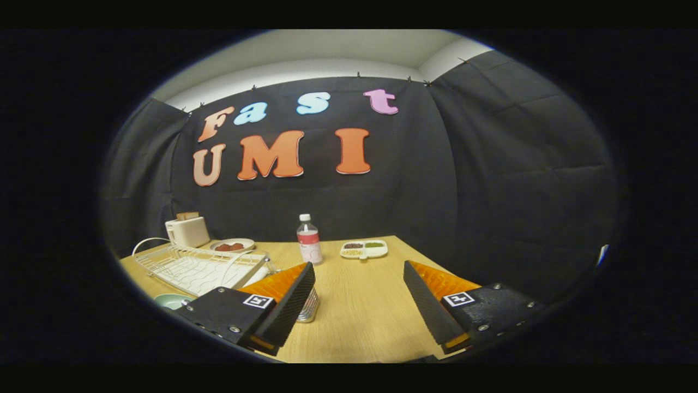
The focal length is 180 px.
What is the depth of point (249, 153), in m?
0.743
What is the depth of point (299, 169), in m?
0.765
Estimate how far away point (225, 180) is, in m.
0.743
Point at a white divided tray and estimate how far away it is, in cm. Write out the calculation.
Pixel: (357, 252)
Endpoints: (339, 251), (387, 247)
Size in the image = sqrt((387 - 339)**2 + (251 - 247)**2) = 48 px
Real size ~ 16.0 cm
Depth = focal length * real size / size in the image = 180 * 16.0 / 48 = 60.0 cm
